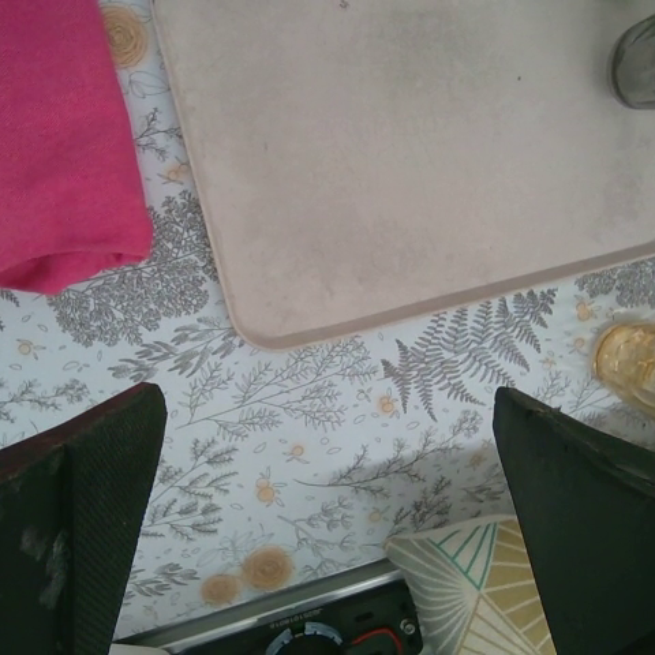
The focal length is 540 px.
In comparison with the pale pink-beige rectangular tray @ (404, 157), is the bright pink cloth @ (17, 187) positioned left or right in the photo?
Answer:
Left
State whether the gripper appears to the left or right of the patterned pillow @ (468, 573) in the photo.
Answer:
Left
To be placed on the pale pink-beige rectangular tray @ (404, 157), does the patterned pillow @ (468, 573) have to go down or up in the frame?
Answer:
Up
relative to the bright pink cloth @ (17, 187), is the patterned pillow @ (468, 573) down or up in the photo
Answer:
Down
